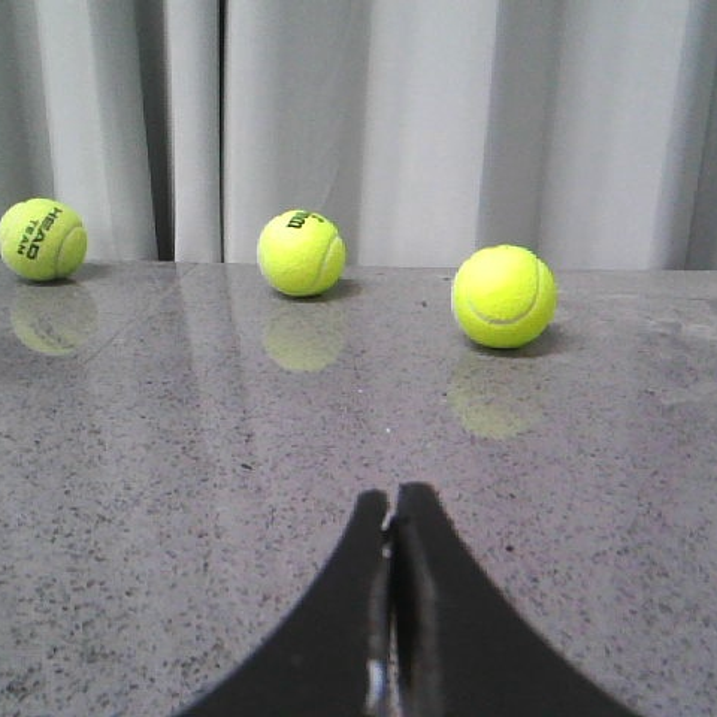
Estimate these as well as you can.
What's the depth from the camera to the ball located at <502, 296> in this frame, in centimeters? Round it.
46 cm from the camera.
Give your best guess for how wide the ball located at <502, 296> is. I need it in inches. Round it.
Looks like 3 in.
